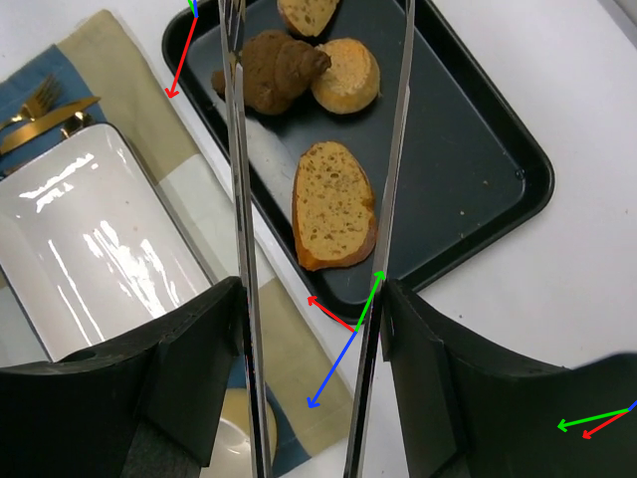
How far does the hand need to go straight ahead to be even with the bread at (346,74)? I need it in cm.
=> 24.5 centimetres.
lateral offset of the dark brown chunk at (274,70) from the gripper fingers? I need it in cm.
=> Left by 4.1 centimetres.
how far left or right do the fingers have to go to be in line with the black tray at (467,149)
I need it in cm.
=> Right by 13.7 centimetres.
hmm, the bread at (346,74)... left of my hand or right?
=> Right.
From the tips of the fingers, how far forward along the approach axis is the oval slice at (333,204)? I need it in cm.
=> 15.8 centimetres.
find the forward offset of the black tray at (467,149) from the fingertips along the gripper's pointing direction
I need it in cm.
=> 21.9 centimetres.
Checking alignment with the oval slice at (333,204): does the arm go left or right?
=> Right.
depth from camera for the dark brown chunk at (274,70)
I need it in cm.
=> 32.9 centimetres.
